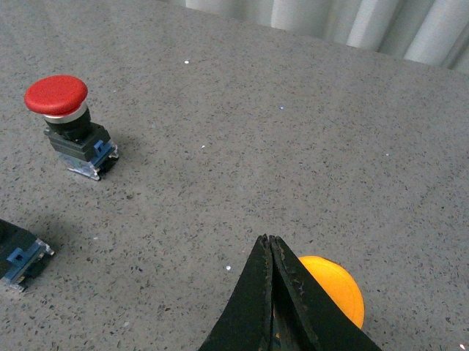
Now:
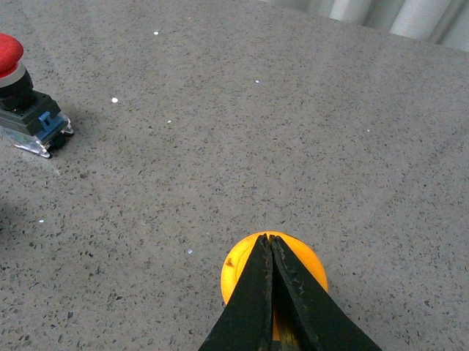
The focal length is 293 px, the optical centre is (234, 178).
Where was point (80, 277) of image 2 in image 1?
[132, 290]
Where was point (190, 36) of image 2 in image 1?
[218, 64]
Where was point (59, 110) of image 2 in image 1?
[109, 138]
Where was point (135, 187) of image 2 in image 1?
[176, 208]
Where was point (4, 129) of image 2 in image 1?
[62, 155]
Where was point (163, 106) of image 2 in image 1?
[196, 132]
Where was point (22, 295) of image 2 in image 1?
[84, 305]
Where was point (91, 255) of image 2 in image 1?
[140, 270]
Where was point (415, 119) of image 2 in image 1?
[431, 143]
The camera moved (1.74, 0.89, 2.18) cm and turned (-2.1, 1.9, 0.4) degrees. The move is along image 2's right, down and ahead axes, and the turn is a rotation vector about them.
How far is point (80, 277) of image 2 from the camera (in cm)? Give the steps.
Same point in image 1: (132, 290)
Lens distortion: small
Without the rotation = (132, 290) rotated by (2.1, -1.9, -0.4) degrees = (123, 280)
Shift in x = 123 - 80 = 43 px
Pixels from centre = 123 - 234 = -111 px
Depth = (focal length * move right - pixels from centre * move ahead) / shift = (293 * 1.74 - (-111) * 2.18) / 43 = (509.82 - (-241.98)) / 43 = 751.8 / 43 = 17.5 cm
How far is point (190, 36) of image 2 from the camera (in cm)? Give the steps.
Same point in image 1: (218, 64)
Lens distortion: small
Without the rotation = (218, 64) rotated by (2.1, -1.9, -0.4) degrees = (207, 51)
Shift in x = 207 - 190 = 17 px
Pixels from centre = 207 - 234 = -27 px
Depth = (focal length * move right - pixels from centre * move ahead) / shift = (293 * 1.74 - (-27) * 2.18) / 17 = (509.82 - (-58.86)) / 17 = 568.68 / 17 = 33.5 cm
